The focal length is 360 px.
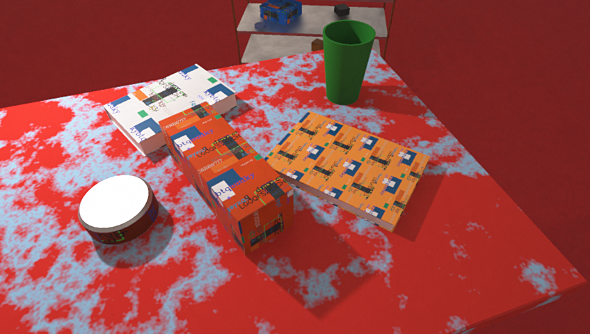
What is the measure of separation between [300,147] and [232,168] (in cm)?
13.1

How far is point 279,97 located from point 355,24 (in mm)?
169

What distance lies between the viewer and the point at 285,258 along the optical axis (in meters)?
0.42

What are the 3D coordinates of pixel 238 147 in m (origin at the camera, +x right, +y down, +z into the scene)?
(-0.069, -0.024, 0.440)

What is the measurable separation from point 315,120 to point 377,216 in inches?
7.48

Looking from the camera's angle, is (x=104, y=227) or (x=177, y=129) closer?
(x=104, y=227)

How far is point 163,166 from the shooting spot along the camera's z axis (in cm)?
51.6

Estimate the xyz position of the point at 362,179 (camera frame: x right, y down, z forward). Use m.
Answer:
(0.089, 0.016, 0.475)

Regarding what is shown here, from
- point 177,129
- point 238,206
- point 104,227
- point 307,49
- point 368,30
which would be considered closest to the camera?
point 238,206

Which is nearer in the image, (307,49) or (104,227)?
(104,227)

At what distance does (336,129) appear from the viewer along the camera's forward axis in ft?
1.77

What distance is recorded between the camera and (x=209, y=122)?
47.1 cm

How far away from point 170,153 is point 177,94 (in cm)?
11.7

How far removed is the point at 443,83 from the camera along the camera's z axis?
213.3 cm

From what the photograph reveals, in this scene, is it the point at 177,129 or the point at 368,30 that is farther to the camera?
the point at 368,30

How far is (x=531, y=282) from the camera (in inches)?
15.53

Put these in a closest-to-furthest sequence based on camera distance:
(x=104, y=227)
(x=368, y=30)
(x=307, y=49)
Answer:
(x=104, y=227)
(x=368, y=30)
(x=307, y=49)

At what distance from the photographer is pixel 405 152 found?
0.51 meters

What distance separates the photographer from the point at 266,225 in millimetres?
408

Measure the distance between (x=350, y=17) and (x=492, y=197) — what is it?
54.85 inches

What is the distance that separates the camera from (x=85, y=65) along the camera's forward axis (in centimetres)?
230.9

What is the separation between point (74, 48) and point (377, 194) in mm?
2684

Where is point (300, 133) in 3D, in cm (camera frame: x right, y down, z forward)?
(0.8, -5.0, 53.6)
